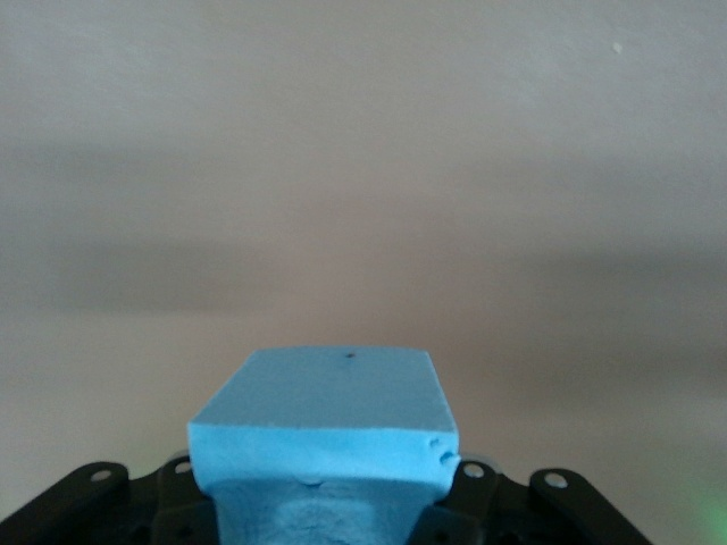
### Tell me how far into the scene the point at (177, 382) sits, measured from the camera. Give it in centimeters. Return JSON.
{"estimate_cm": 45}

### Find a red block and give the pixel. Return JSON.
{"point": null}

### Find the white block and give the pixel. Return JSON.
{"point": null}

